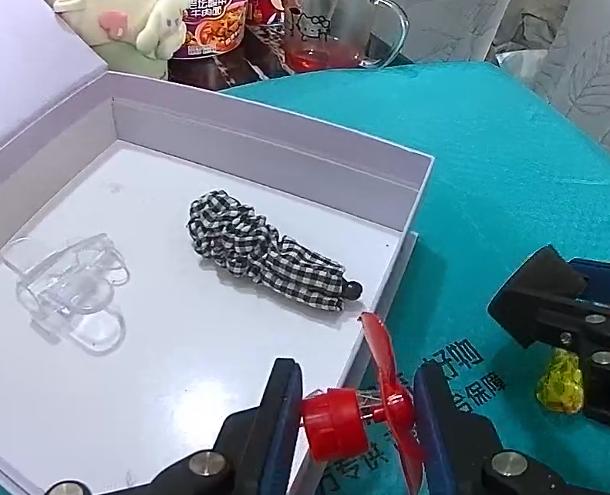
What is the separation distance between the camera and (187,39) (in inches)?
16.55

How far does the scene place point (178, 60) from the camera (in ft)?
1.440

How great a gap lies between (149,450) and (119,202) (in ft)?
0.509

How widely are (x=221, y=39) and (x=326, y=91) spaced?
15.5 centimetres

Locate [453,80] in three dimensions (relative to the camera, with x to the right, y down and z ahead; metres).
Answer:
(0.127, -0.147, 0.379)

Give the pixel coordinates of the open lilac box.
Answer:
(407, 208)

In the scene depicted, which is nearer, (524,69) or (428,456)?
(428,456)

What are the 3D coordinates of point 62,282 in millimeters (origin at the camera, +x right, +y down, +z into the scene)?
(-130, 18, 229)

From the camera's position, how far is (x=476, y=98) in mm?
366

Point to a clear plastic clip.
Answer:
(71, 283)

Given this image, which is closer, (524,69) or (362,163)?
(362,163)

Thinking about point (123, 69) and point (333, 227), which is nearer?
point (333, 227)

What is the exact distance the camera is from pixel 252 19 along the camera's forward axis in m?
0.505

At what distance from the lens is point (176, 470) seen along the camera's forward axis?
77 mm

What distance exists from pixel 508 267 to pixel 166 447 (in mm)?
206

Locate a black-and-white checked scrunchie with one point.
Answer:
(271, 253)

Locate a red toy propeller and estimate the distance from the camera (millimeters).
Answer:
(326, 423), 110 millimeters

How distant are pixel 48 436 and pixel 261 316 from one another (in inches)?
4.59

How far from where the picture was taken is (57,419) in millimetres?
180

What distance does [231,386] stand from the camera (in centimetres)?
19.9

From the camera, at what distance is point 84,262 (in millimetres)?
239
